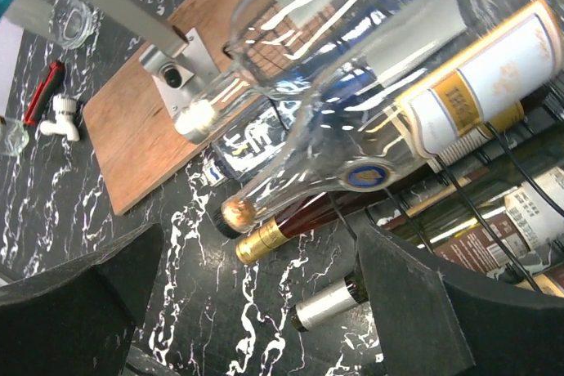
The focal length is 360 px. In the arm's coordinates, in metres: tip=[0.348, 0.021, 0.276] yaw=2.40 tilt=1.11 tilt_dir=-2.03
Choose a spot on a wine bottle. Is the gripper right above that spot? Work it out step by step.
Wine bottle: at (307, 214)
Where the gripper would land: (379, 236)
Gap right in the image ~ -0.061 m
Gap up in the image ~ 0.023 m
Image right, in the arm's axes = (cos(yaw), sin(yaw)) = (cos(2.40), sin(2.40)) = (-0.737, 0.675)
Image up, in the arm's axes = (-sin(yaw), cos(yaw)) = (-0.675, -0.737)
Move = gap right * image right + gap up * image up = -0.061 * (-0.737, 0.675) + 0.023 * (-0.675, -0.737) = (0.029, -0.058) m
Goal = tip + move = (0.348, 0.021) + (0.029, -0.058) = (0.377, -0.037) m
Distance to move = sqrt(0.029**2 + (-0.058)**2) = 0.065 m
Lined up (within 0.02 m)? 0.065 >= 0.02, so no
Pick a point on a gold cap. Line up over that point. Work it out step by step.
Gold cap: at (266, 239)
Where the gripper would land: (379, 236)
Gap right in the image ~ -0.110 m
Gap up in the image ~ -0.002 m
Image right, in the arm's axes = (cos(yaw), sin(yaw)) = (cos(2.40), sin(2.40)) = (-0.737, 0.675)
Image up, in the arm's axes = (-sin(yaw), cos(yaw)) = (-0.675, -0.737)
Move = gap right * image right + gap up * image up = -0.110 * (-0.737, 0.675) + (-0.002) * (-0.675, -0.737) = (0.082, -0.073) m
Goal = tip + move = (0.348, 0.021) + (0.082, -0.073) = (0.430, -0.052) m
Distance to move = sqrt(0.082**2 + (-0.073)**2) = 0.110 m
Lined up to begin with (within 0.02 m)? 0.110 >= 0.02, so no
